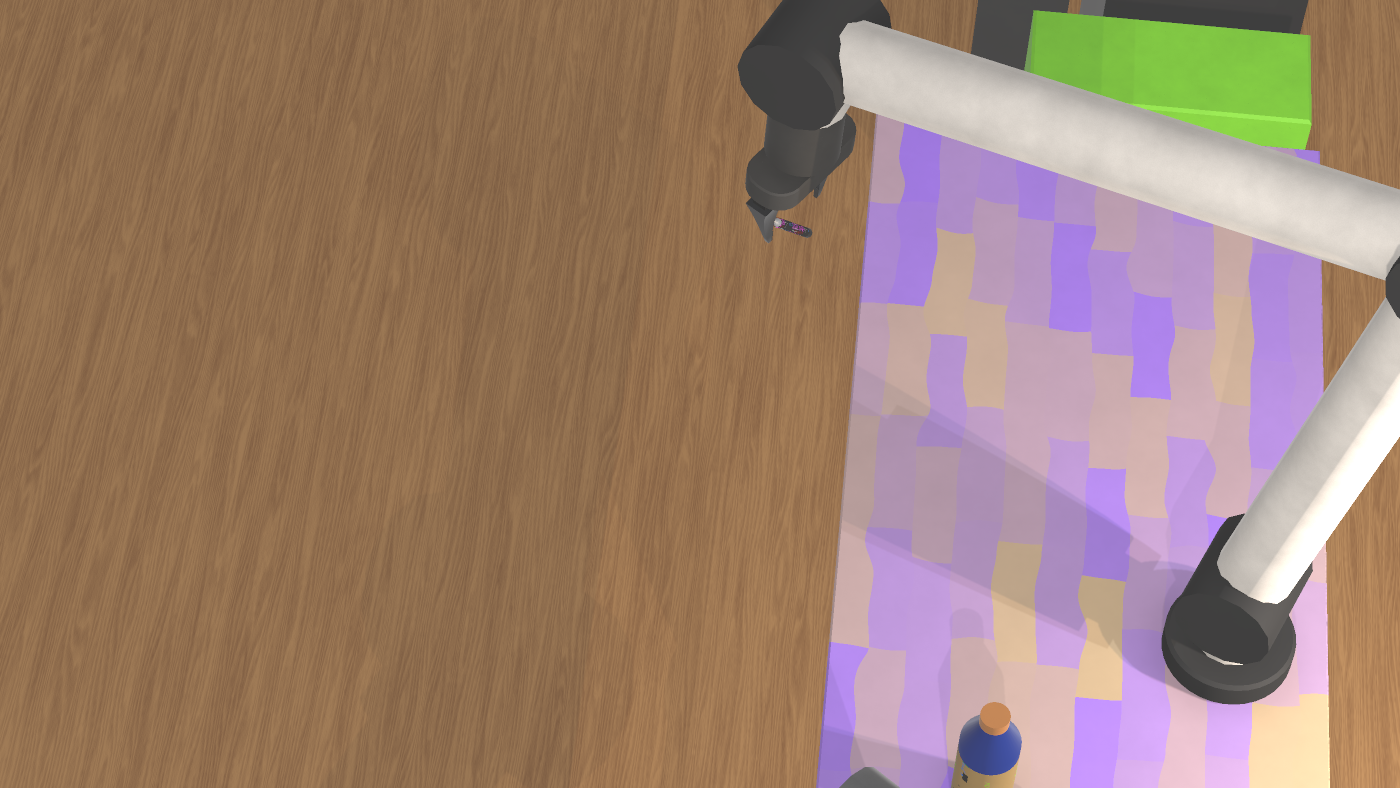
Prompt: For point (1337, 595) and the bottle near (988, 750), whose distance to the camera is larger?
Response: Point (1337, 595)

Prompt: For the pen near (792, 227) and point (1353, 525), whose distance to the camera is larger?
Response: Point (1353, 525)

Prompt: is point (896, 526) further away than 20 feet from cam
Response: No

